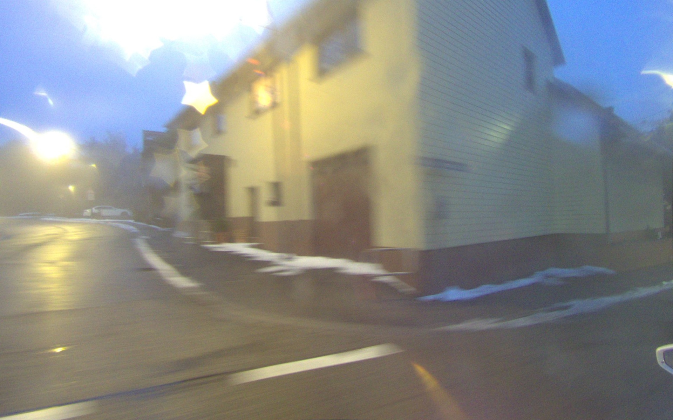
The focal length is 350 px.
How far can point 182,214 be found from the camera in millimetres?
16962

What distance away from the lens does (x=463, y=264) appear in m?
7.39

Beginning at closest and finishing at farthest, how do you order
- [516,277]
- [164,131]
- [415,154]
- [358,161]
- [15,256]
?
[415,154], [358,161], [516,277], [15,256], [164,131]

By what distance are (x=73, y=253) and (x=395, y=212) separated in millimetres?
9909

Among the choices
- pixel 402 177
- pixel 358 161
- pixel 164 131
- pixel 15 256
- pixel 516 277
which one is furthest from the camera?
pixel 164 131

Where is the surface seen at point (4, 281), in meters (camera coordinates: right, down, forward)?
(-6.76, 1.35, 6.97)

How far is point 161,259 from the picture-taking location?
940cm

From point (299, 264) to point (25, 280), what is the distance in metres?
5.66

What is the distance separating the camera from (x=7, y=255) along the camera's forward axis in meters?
10.3

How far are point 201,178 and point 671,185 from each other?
20.8m

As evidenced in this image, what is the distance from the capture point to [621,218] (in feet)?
37.8

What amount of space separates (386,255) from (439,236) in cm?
106

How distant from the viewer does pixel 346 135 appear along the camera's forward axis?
25.3ft

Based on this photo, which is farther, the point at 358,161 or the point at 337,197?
the point at 337,197

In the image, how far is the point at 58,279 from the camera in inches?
288

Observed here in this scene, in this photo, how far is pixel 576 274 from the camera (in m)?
8.99

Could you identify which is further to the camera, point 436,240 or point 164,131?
point 164,131

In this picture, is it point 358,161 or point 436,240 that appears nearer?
point 436,240

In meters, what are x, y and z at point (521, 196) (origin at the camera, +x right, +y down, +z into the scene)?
(4.95, -0.42, 9.35)

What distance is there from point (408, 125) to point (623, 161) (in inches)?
394

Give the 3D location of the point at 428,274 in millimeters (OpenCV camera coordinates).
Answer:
(1682, 1122, 6486)

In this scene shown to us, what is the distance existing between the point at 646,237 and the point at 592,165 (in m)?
5.03

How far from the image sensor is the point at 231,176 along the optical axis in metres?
12.8
